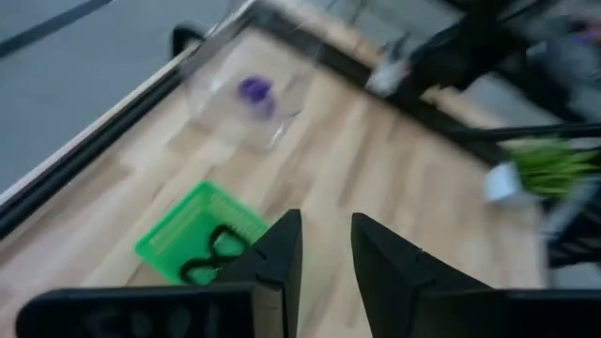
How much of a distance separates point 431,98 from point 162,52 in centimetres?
151.7

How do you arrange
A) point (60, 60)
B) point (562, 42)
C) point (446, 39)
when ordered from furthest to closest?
1. point (60, 60)
2. point (562, 42)
3. point (446, 39)

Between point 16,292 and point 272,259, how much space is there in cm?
38.5

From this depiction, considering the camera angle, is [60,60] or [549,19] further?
[60,60]

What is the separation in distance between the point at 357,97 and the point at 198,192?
0.393 meters

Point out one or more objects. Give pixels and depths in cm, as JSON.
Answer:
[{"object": "purple keychain", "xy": [254, 89], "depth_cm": 51.8}]

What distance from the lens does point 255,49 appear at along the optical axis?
0.601 meters

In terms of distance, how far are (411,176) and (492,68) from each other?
510 mm

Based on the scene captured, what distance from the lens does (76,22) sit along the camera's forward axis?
1.568 meters

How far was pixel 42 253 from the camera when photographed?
329 millimetres

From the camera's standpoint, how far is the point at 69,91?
1.369 meters

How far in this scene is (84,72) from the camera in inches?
56.63

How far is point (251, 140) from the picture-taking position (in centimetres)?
48.9

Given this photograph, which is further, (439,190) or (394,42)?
(394,42)

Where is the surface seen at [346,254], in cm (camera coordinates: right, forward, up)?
(6.4, 44.3, -12.1)

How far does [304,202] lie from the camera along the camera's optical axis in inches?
18.31

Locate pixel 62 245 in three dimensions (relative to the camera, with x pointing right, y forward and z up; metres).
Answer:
(-0.271, 0.338, -0.083)

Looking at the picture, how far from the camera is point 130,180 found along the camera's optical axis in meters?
0.397
